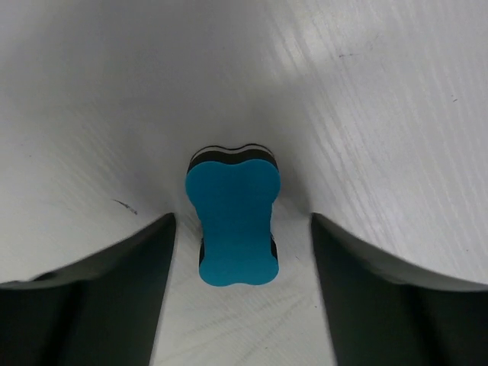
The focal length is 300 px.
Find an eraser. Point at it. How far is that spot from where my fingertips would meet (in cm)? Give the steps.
Where the fingertips would meet: at (242, 222), depth ≈ 14.9 cm
Eraser: at (232, 225), depth ≈ 13.4 cm
Ahead = object depth - fingertip depth = 13.4 - 14.9 = -1.5 cm
Right of the fingertips ≈ -0.4 cm
Down from the fingertips ≈ 0.0 cm
Total distance = √(ahead² + right² + down²) = √((-1.5)² + (-0.4)² + 0.0²) = 1.6 cm
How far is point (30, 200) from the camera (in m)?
0.145
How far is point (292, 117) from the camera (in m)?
0.129
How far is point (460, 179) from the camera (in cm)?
14.7
